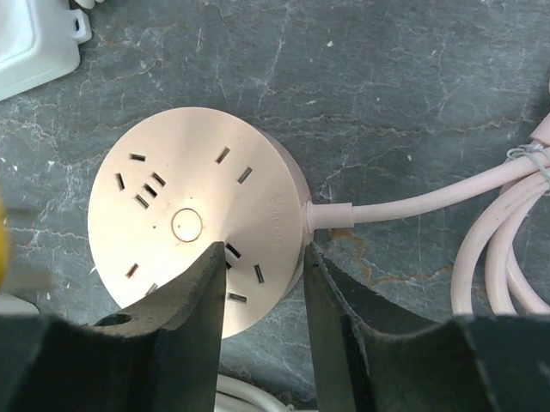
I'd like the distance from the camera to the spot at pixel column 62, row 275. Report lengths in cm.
20.9 cm or so.
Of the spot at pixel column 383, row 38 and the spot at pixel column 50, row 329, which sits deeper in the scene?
The spot at pixel column 383, row 38 is further away.
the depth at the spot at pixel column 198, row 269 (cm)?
11.0 cm.
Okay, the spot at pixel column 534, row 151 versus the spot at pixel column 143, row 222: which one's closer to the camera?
Closer: the spot at pixel column 534, row 151
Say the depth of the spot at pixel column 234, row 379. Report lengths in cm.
Close to 18.1 cm.
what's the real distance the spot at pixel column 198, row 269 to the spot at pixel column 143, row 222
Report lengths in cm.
Close to 6.2 cm.
